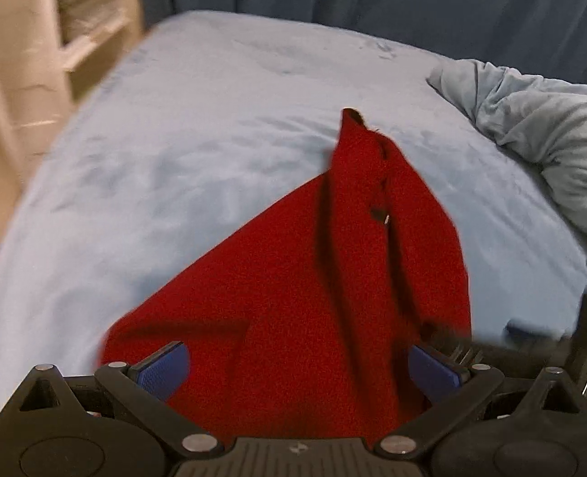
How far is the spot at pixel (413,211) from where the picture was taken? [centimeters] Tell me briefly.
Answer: The spot at pixel (413,211) appears at a camera distance of 40.8 centimeters.
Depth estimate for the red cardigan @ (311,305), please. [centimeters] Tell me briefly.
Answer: From where the picture was taken, the red cardigan @ (311,305) is about 32.7 centimeters away.
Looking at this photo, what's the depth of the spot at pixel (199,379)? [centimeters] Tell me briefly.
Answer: From the lens, the spot at pixel (199,379) is about 27.6 centimeters away.
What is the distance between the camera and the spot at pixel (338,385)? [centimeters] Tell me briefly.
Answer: In this image, the depth of the spot at pixel (338,385) is roughly 28.3 centimeters.
